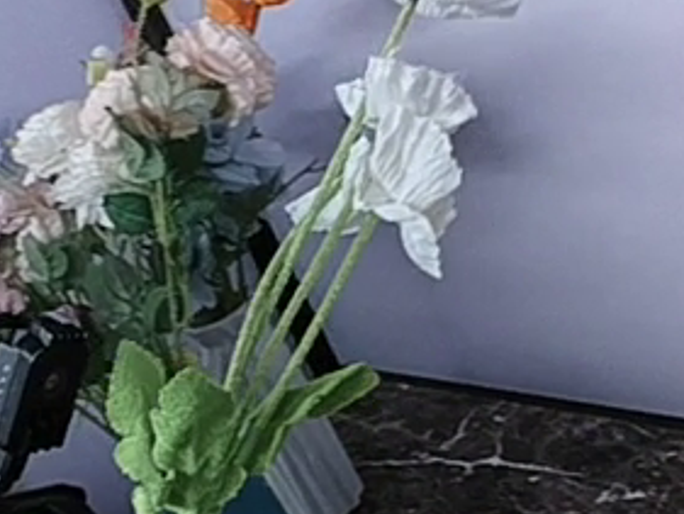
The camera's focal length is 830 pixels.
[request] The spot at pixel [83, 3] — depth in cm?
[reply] The camera is 94.4 cm from the spot at pixel [83, 3].
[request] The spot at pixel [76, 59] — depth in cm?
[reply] The camera is 93.8 cm from the spot at pixel [76, 59].
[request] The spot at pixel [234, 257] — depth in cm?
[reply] The camera is 69.3 cm from the spot at pixel [234, 257].
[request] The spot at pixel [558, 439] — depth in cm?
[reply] The camera is 76.2 cm from the spot at pixel [558, 439].
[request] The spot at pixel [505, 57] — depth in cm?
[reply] The camera is 66.5 cm from the spot at pixel [505, 57].
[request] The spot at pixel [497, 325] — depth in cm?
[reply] The camera is 85.0 cm from the spot at pixel [497, 325].
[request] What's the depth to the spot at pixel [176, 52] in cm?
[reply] Roughly 50.3 cm from the viewpoint.
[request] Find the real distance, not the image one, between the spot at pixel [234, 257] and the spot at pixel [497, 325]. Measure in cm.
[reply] They're about 30.4 cm apart.
